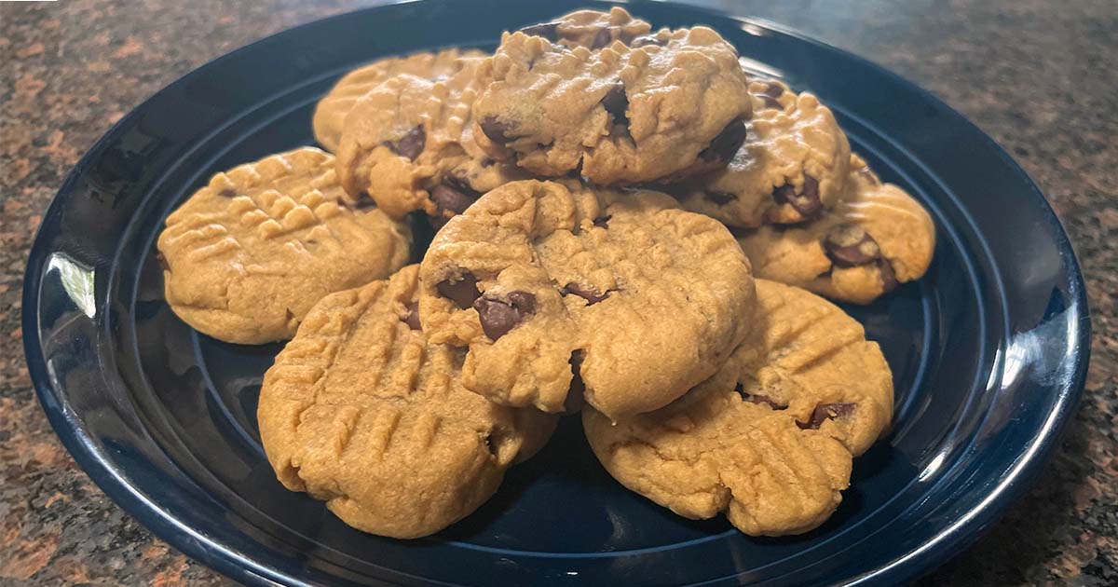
Query: Among the pile of cookies at pixel (560, 276) and the cookie at pixel (585, 296), which one is larger lengthwise?
Result: In real life, the pile of cookies.
Query: The cookie at pixel (585, 296) to the pile of cookies at pixel (560, 276), how far, in cm?
Result: About 0.8 cm.
